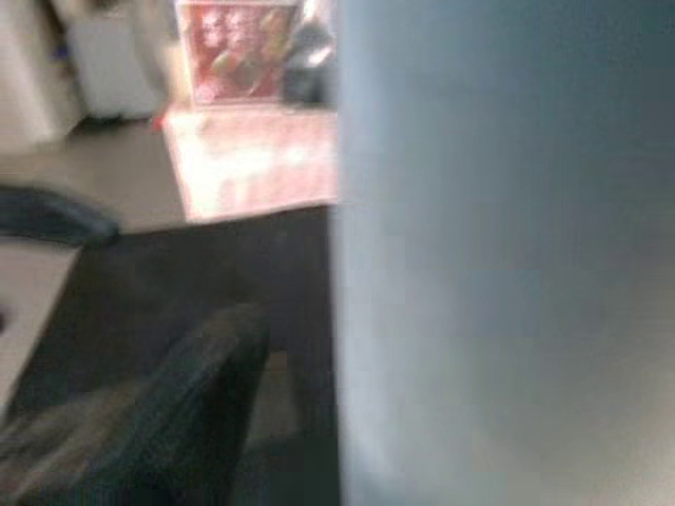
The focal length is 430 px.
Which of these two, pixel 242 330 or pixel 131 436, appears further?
pixel 242 330

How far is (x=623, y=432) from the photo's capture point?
0.218 ft

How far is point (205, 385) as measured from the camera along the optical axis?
6.9cm

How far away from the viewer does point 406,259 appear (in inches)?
2.53

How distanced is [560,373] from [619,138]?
3.3cm

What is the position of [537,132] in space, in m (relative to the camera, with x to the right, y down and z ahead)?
(0.025, -0.014, 0.052)

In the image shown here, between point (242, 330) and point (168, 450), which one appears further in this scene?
point (242, 330)

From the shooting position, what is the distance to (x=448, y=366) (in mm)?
67

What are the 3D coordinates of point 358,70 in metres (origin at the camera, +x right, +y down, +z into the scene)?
(0.003, -0.025, 0.060)

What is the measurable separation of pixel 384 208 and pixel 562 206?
0.024m

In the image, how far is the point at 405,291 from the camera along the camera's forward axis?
0.217 ft

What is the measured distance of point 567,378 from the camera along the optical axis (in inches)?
2.45

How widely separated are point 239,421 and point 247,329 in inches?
0.69

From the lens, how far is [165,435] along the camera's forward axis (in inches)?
2.40

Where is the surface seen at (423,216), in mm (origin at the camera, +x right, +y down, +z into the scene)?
(12, -5, 61)

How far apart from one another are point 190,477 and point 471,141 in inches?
2.44

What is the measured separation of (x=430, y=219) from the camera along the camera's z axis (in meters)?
0.060

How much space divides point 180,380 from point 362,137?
0.048m

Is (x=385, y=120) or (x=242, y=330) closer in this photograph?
(x=385, y=120)

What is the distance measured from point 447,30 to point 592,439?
0.064 m

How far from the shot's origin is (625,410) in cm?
6.5
